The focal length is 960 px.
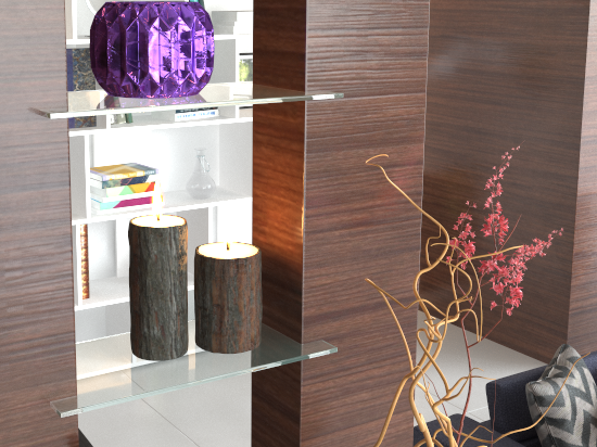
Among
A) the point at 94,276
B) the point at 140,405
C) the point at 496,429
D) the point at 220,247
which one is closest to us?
the point at 220,247

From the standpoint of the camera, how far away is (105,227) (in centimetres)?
420

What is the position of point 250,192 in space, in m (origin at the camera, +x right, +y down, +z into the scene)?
(-0.22, -0.14, 4.26)

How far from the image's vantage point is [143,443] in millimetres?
3567

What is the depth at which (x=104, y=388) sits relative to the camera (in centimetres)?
98

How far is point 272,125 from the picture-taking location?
43.6 inches

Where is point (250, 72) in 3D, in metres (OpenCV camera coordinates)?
(-0.23, -0.71, 4.44)

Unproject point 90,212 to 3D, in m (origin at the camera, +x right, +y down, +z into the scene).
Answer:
(-0.83, -0.05, 3.81)

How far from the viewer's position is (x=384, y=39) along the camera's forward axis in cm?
109

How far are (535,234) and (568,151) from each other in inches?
16.7

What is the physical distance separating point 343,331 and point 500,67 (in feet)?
11.4

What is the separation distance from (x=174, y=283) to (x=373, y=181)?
0.27 metres

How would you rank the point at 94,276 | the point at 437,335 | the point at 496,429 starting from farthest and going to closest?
1. the point at 94,276
2. the point at 496,429
3. the point at 437,335

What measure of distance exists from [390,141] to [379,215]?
3.5 inches

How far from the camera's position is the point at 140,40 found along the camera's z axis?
948 millimetres

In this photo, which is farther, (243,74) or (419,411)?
(243,74)

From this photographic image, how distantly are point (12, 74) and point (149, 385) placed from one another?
1.15 ft

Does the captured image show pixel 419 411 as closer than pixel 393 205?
No

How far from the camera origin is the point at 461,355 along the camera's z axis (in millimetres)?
4502

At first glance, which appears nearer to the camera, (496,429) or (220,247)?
(220,247)

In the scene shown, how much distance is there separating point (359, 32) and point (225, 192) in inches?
129

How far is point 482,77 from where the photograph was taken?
4.51 meters

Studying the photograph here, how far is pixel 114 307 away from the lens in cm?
418
